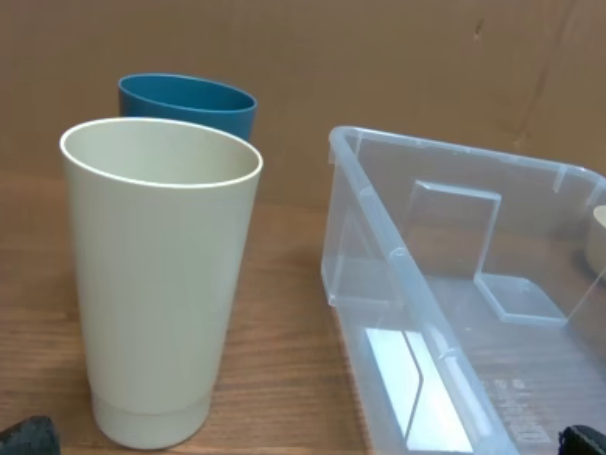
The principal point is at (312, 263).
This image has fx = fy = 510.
The camera defines the axes x forward, y left, z up. What's the position of the cream tumbler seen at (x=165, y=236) relative to it in mm?

(209, 60, 11)

